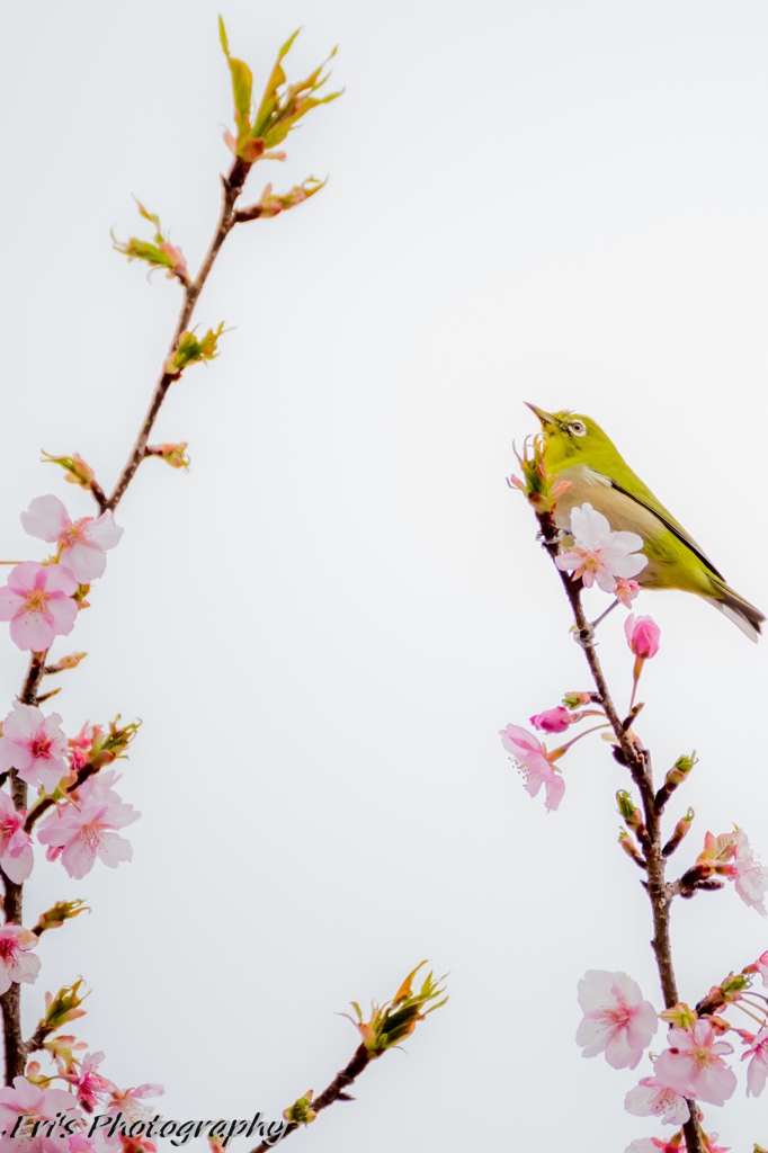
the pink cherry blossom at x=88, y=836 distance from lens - 15 inches.
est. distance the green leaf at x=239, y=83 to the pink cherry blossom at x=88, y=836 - 10 inches.
